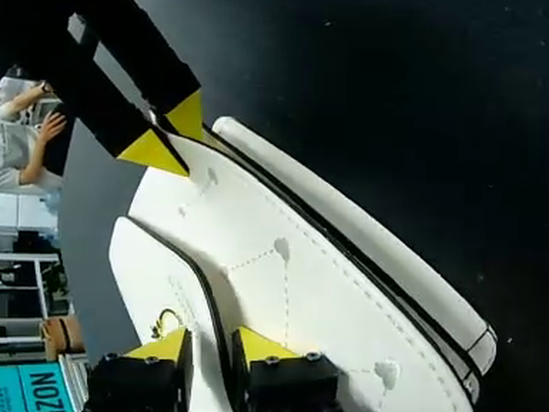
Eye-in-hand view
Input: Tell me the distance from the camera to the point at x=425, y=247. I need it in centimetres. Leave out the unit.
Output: 10.5
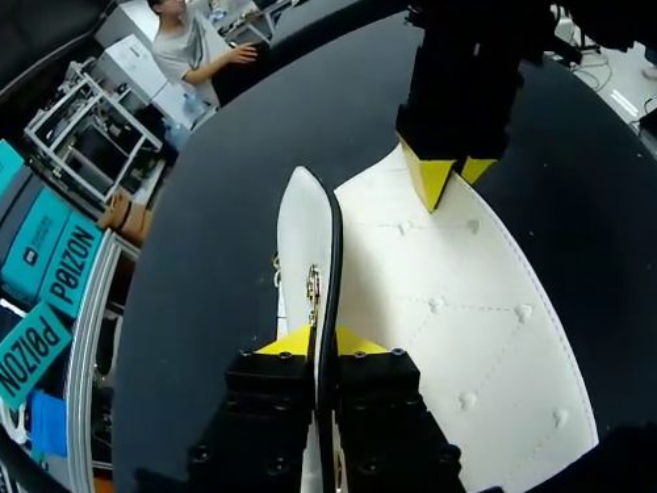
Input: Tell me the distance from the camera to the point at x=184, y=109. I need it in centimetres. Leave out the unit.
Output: 343.3
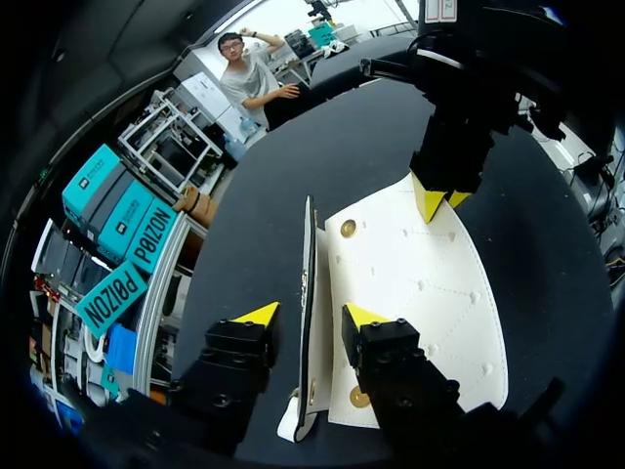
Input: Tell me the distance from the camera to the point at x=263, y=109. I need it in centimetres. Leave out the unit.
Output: 123.4
